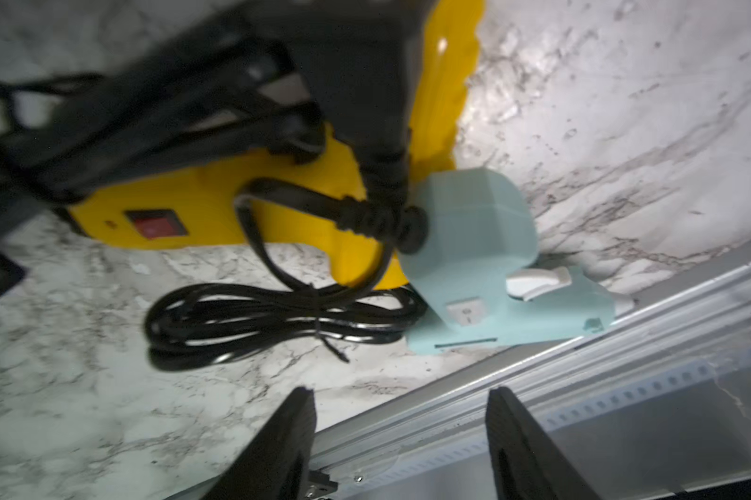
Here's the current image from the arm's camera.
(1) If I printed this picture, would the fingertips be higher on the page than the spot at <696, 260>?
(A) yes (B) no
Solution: (B) no
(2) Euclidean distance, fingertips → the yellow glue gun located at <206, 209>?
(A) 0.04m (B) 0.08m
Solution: (B) 0.08m
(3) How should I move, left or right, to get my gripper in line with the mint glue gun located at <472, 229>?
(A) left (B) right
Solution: (B) right
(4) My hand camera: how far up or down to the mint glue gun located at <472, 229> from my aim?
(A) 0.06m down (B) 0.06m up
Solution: (B) 0.06m up
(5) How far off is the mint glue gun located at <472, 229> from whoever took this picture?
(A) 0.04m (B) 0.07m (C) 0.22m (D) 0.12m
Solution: (B) 0.07m
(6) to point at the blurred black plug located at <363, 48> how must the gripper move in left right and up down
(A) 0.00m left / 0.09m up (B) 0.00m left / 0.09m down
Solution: (A) 0.00m left / 0.09m up
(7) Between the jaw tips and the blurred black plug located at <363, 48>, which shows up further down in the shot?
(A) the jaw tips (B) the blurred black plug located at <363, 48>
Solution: (A) the jaw tips
